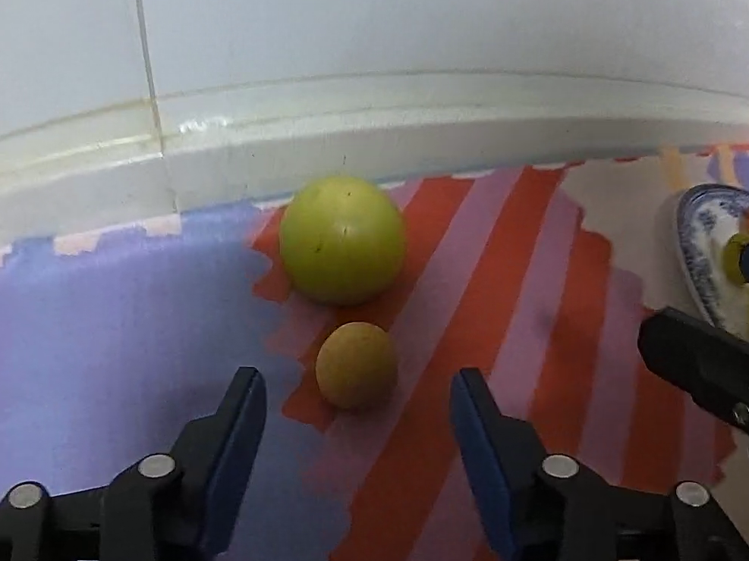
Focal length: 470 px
Which image half, right or left, should the arm drop a lid in so it is on the other side from the part of the colourful cloth at pixel (98, 352)?
(A) right (B) left
A

Suppose the plate at pixel (697, 230) gets nudged to the right in the picture; would it end up more centred?
(A) no (B) yes
A

Suppose the colourful cloth at pixel (98, 352) gets nudged to the left in the picture; would it end up more centred?
(A) yes (B) no
B

